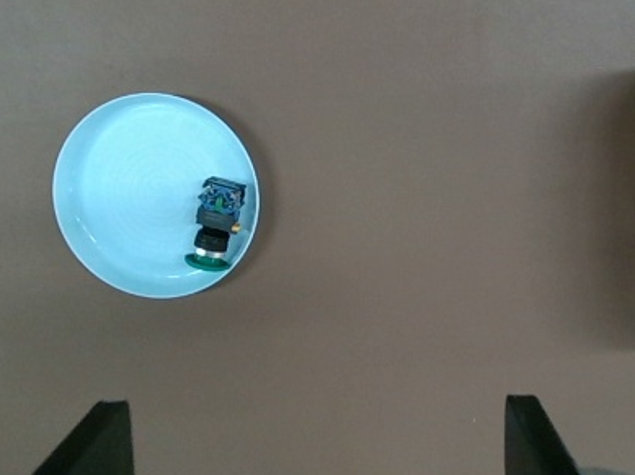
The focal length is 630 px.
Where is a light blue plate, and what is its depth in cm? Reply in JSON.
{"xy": [134, 164], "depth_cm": 57.1}
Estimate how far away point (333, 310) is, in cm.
58.5
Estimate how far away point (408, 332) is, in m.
0.586
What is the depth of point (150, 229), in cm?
57.8
